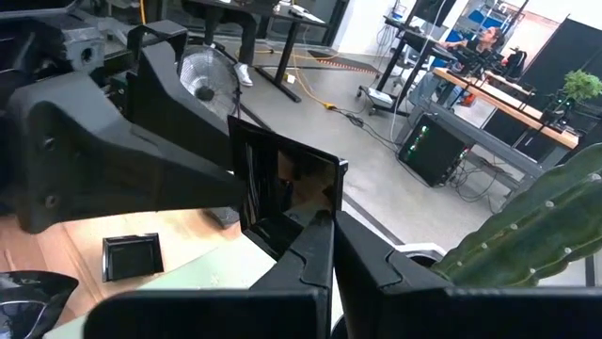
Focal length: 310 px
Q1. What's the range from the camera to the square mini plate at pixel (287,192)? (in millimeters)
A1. 128 millimetres

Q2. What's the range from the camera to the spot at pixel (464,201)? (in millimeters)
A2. 2709 millimetres

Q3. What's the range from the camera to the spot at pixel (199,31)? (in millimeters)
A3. 3058 millimetres

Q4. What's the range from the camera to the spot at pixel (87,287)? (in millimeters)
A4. 332 millimetres

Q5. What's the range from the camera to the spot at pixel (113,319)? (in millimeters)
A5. 35 millimetres

